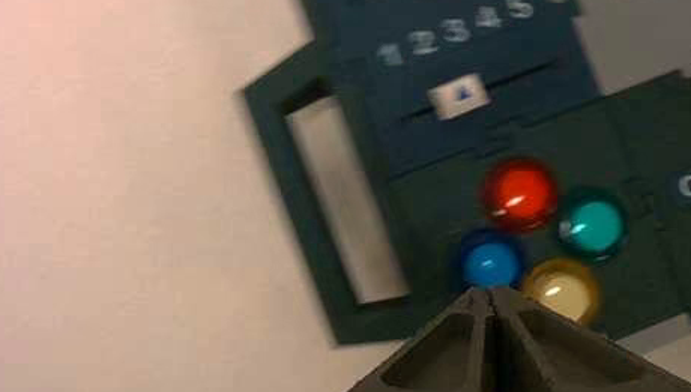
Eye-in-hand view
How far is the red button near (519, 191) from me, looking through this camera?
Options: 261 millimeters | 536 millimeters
261 millimeters
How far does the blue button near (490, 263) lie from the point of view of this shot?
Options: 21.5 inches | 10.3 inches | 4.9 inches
10.3 inches
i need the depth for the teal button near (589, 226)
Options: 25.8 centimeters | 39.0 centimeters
25.8 centimeters
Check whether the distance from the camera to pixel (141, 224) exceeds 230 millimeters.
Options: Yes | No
Yes
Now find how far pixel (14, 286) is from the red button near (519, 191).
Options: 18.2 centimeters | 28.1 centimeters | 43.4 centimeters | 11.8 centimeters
28.1 centimeters
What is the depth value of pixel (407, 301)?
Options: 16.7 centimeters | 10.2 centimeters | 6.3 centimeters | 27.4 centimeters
27.4 centimeters
